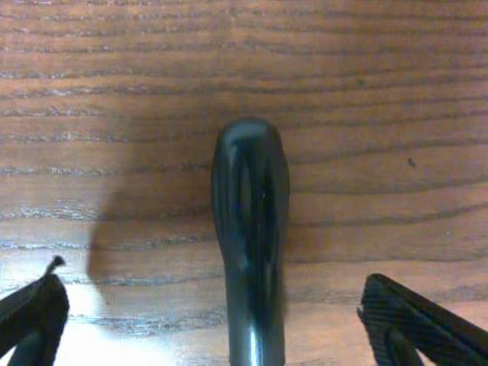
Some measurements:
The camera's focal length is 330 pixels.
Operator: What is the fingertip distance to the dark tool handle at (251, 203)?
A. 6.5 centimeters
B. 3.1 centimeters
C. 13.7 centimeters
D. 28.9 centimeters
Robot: B
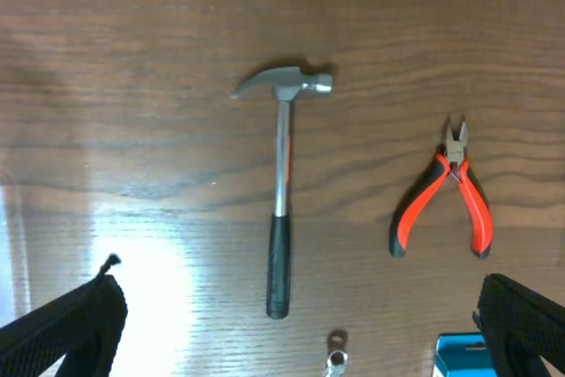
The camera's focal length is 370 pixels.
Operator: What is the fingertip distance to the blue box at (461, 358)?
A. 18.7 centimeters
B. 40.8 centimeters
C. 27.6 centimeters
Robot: C
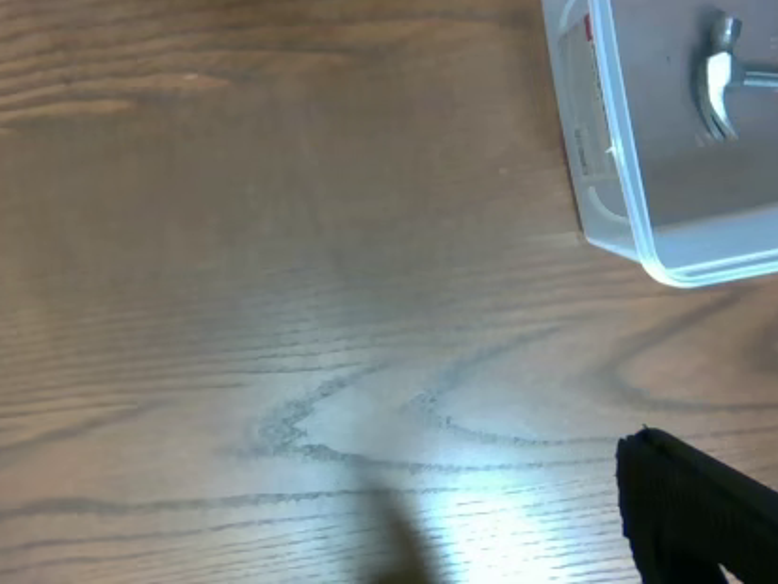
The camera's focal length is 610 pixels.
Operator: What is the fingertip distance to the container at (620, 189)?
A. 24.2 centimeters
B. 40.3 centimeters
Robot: A
